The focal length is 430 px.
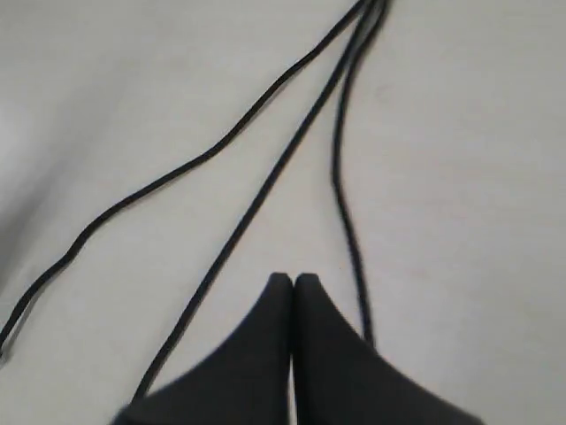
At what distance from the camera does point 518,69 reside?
35.4 centimetres

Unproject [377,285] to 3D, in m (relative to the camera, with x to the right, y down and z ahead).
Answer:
(0.065, 0.062, 0.300)

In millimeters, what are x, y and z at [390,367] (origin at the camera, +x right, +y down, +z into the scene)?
(18, 29, 74)

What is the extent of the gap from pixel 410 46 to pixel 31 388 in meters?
0.425

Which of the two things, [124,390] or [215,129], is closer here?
[124,390]

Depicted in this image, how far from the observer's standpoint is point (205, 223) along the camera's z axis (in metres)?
0.369

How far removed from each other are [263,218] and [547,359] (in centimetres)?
21.0

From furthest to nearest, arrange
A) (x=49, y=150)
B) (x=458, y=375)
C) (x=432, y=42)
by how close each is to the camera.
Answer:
(x=49, y=150) > (x=432, y=42) > (x=458, y=375)

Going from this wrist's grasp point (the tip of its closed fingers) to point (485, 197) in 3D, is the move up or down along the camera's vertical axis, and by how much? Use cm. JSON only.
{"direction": "up", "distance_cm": 3.2}

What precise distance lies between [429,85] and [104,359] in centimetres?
34.0

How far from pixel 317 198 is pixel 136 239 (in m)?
0.162

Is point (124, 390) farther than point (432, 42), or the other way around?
point (432, 42)

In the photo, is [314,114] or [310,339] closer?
[310,339]

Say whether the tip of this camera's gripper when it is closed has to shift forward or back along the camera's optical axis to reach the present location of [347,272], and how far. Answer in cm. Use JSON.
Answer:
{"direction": "forward", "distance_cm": 19.1}

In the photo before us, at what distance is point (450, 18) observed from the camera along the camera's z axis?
15.89 inches

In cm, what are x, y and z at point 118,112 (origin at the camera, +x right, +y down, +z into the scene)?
(-17.8, -9.0, 47.8)

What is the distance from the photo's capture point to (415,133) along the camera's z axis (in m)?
0.352

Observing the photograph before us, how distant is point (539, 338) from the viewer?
0.257m

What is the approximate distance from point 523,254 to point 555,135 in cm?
9.7

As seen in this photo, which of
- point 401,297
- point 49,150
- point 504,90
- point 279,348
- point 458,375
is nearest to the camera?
point 279,348

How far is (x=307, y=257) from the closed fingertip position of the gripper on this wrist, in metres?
0.207

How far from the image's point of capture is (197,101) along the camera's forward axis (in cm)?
45.0

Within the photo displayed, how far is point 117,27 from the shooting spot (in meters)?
0.568

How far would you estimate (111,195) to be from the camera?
0.417 m

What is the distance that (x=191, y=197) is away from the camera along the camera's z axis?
1.271 ft

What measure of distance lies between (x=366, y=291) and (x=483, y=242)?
0.084m

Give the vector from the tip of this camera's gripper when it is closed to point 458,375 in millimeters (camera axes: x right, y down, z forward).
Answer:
(103, 73, 140)
